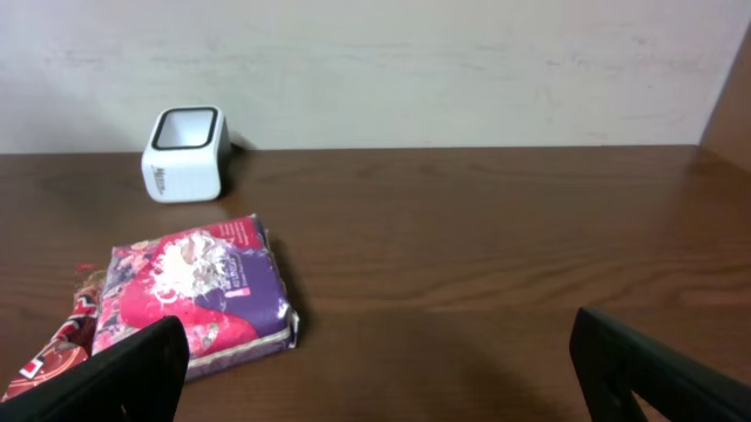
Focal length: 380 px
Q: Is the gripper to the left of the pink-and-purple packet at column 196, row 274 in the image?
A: No
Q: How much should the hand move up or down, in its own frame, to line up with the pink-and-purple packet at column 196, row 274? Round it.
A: Move 3 in down.
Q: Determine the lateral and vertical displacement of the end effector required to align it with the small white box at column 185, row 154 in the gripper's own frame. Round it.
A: The gripper should go 9 in left and 2 in down.
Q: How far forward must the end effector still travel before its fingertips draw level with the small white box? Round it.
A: I'd say 14 in.
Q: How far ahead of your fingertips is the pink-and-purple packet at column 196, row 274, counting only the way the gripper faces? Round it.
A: The pink-and-purple packet at column 196, row 274 is 6 in ahead.
